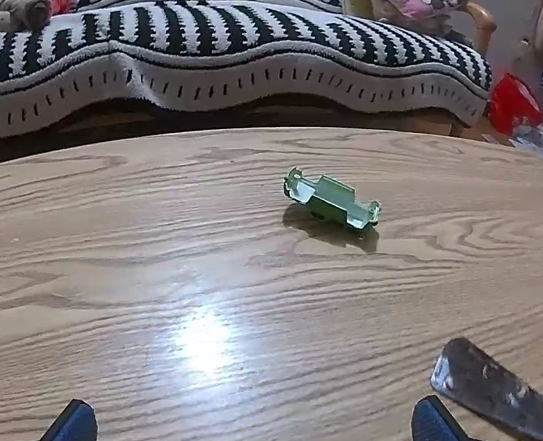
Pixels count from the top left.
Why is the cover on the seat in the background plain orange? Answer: It isn't; it's patterned in black and white.
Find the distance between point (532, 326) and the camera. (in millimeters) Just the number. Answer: 264
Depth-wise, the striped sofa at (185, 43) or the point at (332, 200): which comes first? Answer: point at (332, 200)
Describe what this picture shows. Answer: A small green object sits on a shiny wood-grain table, with a dark, worn flat piece at the lower right and a seat draped in a black-and-white patterned cover behind.
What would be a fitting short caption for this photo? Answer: Small green object on a wooden tabletop
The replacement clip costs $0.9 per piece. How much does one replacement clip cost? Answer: One replacement clip costs $0.9.
